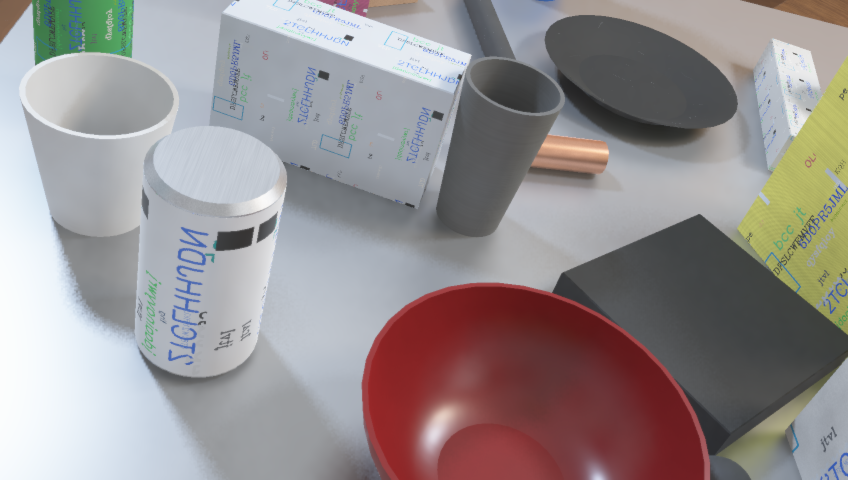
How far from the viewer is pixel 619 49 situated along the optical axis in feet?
2.883

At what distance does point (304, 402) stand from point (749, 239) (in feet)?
1.300

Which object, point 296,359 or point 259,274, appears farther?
point 296,359

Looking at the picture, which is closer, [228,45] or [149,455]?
[149,455]

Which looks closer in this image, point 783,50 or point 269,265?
point 269,265

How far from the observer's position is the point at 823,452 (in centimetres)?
50.8

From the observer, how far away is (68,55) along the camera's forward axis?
1.686 feet

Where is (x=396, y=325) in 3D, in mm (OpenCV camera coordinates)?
(-14, 44, 452)

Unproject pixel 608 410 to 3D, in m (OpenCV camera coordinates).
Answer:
(0.102, 0.094, 0.489)

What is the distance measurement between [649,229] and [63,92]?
42.2cm

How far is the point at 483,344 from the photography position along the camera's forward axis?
1.637ft

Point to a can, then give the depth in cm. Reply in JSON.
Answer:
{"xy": [205, 248], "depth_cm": 40.4}

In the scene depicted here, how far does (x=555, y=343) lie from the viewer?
50.2 cm

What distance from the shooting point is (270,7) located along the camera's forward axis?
583mm

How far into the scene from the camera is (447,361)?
1.609ft

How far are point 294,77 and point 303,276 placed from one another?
0.439 ft

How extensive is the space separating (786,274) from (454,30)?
374 millimetres

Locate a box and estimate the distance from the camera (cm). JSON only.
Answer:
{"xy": [337, 93], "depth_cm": 57.9}

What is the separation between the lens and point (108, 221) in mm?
519
